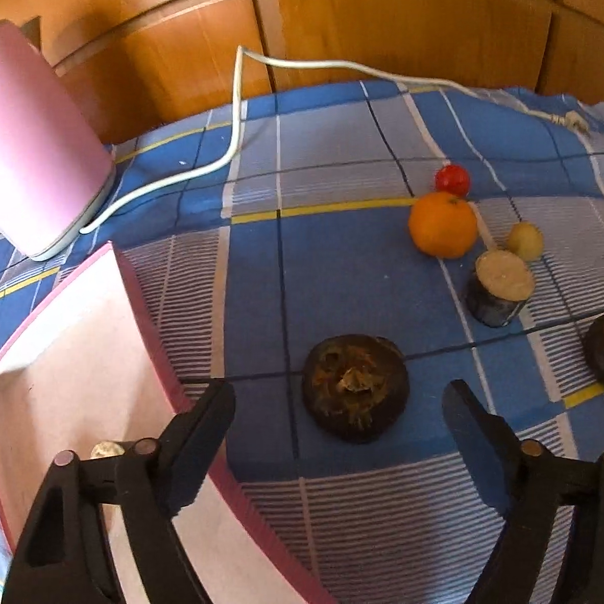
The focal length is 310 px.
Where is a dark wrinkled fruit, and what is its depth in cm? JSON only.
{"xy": [355, 377], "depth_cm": 11.9}
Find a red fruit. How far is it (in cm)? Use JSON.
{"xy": [452, 178], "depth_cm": 19.1}
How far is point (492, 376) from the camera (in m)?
0.14
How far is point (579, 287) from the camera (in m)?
0.16
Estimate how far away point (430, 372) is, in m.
0.14
